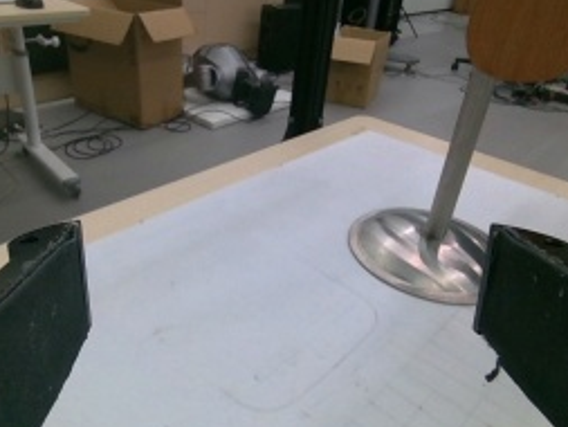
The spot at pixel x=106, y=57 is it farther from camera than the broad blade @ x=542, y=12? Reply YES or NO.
YES

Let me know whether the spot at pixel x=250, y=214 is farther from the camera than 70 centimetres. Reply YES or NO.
NO

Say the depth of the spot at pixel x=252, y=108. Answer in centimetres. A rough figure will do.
249 centimetres

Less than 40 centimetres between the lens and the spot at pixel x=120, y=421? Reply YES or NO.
YES

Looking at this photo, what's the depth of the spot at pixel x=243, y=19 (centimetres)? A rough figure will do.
330 centimetres

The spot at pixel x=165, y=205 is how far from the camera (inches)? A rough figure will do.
20 inches

